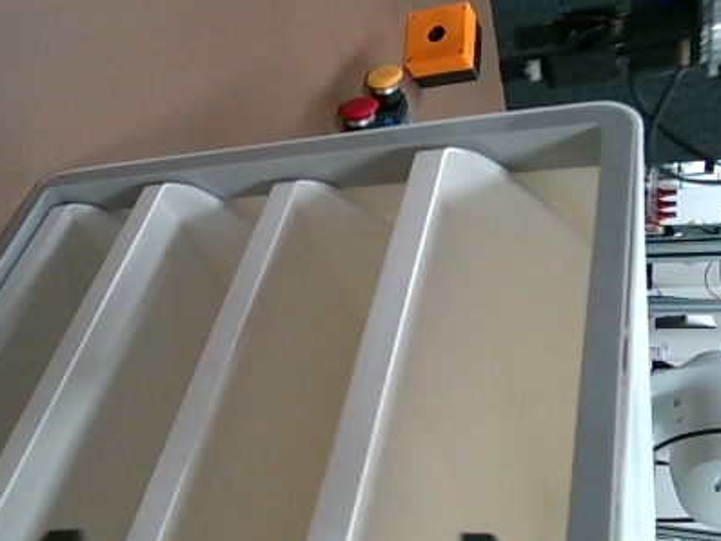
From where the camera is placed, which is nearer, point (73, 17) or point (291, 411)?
point (291, 411)

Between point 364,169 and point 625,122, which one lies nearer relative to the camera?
point 625,122

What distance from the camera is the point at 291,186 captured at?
0.965 ft

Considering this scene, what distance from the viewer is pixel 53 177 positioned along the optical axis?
0.358 metres

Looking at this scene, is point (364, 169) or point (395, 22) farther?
point (395, 22)

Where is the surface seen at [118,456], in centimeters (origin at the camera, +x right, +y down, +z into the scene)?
(-8.8, 6.8, 24.8)

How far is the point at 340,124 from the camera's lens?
69.2cm

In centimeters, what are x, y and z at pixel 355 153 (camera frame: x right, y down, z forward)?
(-0.3, -4.7, 28.7)

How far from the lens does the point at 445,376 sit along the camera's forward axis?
224 millimetres

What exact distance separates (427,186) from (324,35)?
0.462 metres

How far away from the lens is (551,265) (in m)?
0.245

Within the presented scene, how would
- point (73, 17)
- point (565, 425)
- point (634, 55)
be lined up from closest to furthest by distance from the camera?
point (565, 425)
point (73, 17)
point (634, 55)

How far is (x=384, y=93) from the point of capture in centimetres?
73.5

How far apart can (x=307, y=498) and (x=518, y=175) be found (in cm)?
14.3

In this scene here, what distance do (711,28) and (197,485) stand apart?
1.670ft

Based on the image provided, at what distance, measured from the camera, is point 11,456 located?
24.2cm

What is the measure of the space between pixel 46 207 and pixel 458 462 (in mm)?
252

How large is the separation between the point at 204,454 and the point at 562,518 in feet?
0.373

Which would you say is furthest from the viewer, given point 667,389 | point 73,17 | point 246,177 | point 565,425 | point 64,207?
point 667,389

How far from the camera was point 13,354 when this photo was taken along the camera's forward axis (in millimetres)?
297

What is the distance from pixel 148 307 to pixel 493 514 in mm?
167

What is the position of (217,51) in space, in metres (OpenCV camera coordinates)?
(-0.105, -0.158, 0.513)

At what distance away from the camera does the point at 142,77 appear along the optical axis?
0.440 m
